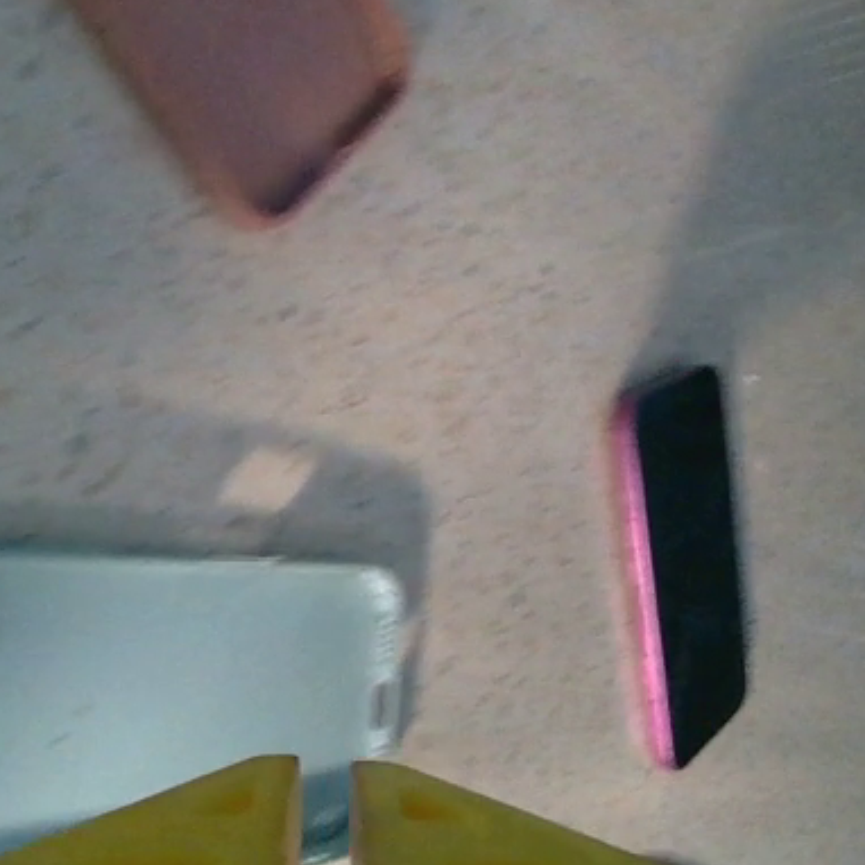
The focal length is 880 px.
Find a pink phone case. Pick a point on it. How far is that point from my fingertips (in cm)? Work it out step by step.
Where the fingertips would meet: pixel (324, 807), depth ~ 9.3 cm
Pink phone case: pixel (621, 429), depth ~ 30.4 cm
Forward = object depth - fingertip depth = 30.4 - 9.3 = 21.1 cm
Right of the fingertips ~ 10.5 cm
Down from the fingertips ~ -5.3 cm
Total distance = sqrt(forward**2 + right**2 + down**2) = sqrt(21.1**2 + 10.5**2 + (-5.3)**2) = 24.2 cm
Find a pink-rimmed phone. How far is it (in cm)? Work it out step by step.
Position in the image: (671, 451)
Opposite edges: (663, 375), (704, 749)
Size in pixels = sqrt((704 - 663)**2 + (749 - 375)**2) = 376 px
Real size ~ 14.8 cm
Distance = focal length * real size / size in pixels = 880 * 14.8 / 376 = 34.6 cm
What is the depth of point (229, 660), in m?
0.205
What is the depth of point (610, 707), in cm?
31.4
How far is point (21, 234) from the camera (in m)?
0.171
